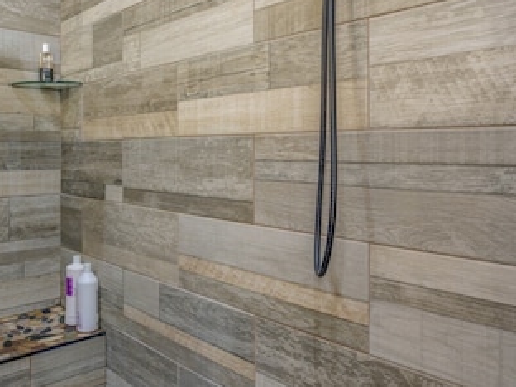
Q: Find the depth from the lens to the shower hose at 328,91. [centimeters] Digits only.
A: 117.3
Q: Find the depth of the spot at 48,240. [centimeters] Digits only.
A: 204.2
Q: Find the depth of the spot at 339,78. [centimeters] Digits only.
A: 116.2
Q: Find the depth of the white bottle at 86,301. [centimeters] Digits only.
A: 180.7
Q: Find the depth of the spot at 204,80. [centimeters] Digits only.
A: 145.8
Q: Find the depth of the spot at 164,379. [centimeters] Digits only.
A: 156.7
